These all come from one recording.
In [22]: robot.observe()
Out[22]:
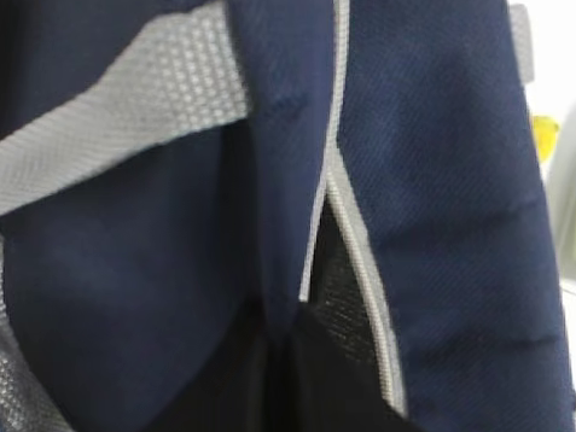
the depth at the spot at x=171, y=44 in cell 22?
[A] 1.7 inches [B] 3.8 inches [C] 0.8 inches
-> B
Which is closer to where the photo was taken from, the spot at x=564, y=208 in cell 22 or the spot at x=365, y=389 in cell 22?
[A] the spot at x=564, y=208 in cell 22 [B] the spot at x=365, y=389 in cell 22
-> B
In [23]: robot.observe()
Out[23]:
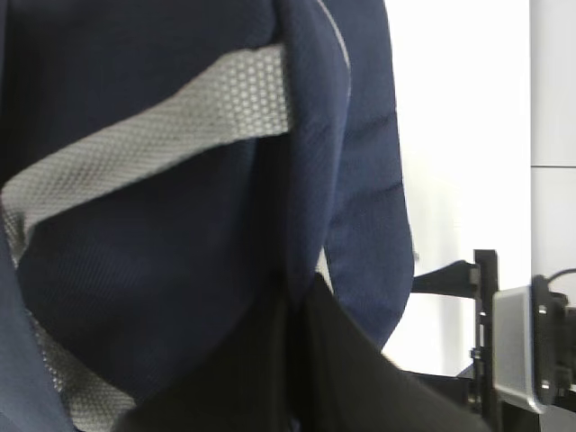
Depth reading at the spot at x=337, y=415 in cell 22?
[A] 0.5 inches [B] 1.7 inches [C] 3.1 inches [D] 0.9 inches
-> C
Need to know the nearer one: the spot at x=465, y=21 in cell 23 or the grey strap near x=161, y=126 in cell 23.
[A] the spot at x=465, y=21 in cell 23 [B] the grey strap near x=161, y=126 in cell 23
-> B
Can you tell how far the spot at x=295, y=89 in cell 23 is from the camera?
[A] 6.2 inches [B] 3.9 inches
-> B
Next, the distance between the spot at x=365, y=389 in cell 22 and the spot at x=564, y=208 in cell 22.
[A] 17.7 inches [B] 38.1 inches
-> A
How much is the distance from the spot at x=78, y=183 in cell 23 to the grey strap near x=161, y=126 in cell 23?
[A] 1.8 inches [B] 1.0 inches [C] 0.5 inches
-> B
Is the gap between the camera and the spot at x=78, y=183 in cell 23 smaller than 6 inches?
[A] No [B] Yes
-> B
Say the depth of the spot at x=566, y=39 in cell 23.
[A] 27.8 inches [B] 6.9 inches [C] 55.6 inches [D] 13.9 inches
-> A
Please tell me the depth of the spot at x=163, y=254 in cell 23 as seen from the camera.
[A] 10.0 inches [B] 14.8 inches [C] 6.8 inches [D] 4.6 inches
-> D
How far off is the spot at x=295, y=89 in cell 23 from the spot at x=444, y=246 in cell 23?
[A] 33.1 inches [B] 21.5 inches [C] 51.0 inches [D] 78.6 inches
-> B
